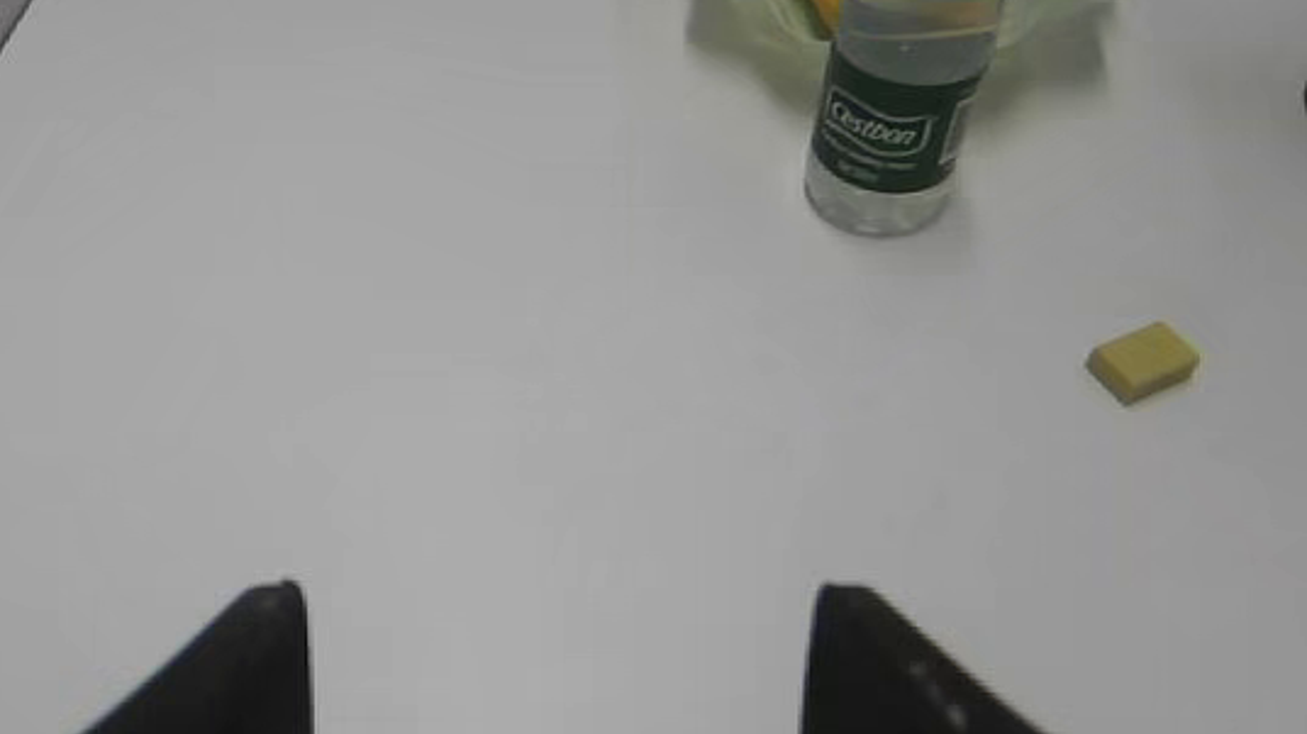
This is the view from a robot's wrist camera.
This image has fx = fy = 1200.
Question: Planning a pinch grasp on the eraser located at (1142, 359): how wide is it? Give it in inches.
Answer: 0.9 inches

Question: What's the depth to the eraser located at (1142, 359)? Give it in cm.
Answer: 43.4 centimetres

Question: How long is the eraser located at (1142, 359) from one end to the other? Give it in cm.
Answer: 3.6 centimetres

